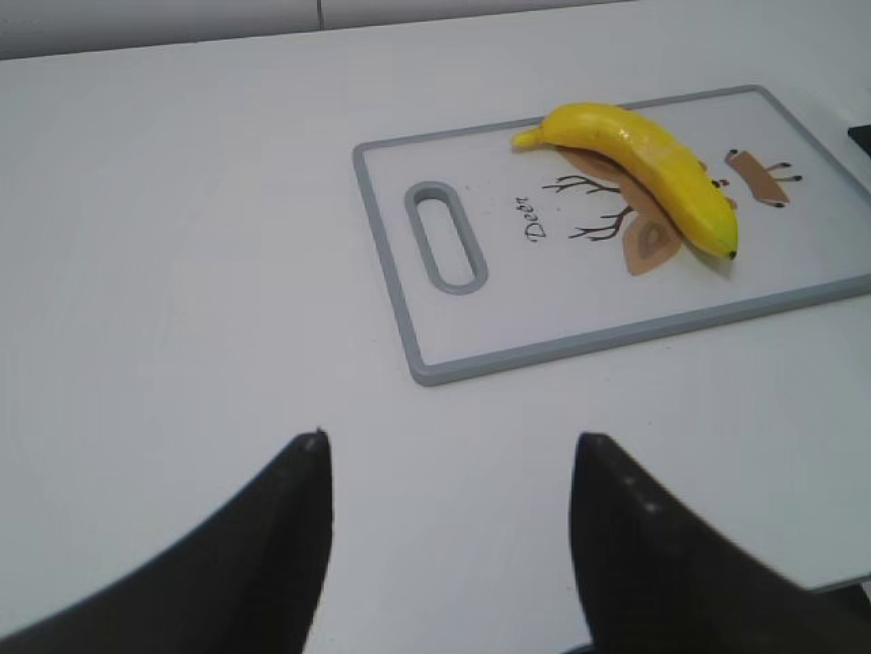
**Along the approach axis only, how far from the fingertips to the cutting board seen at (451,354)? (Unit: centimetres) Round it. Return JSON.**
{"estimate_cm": 27}

